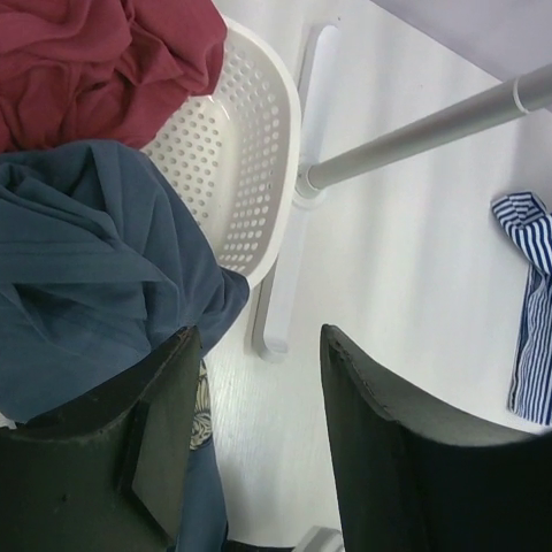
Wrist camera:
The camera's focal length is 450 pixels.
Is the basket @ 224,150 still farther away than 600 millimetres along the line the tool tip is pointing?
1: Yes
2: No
2
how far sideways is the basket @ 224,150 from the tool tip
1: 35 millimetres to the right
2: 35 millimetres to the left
2
